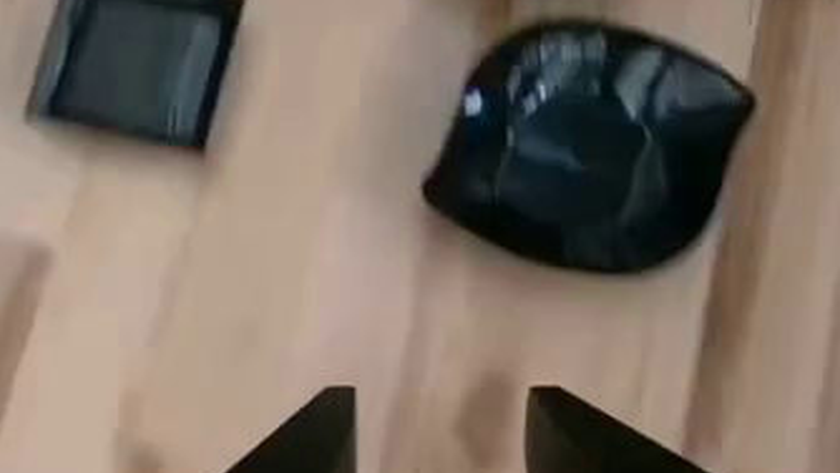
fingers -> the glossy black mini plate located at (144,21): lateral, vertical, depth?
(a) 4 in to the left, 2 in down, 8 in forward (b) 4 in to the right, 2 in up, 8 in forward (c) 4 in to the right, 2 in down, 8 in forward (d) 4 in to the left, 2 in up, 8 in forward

(d) 4 in to the left, 2 in up, 8 in forward

